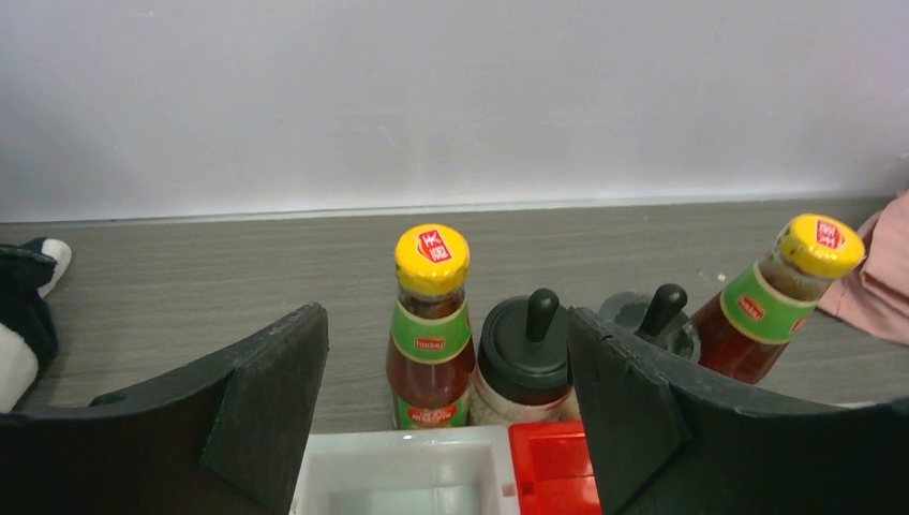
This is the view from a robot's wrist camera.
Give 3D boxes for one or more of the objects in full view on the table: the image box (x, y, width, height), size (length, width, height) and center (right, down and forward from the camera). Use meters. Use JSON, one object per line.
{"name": "sauce bottle with yellow cap", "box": [386, 224, 90, 206], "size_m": [0.043, 0.042, 0.189], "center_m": [-0.011, 0.068, 0.261]}

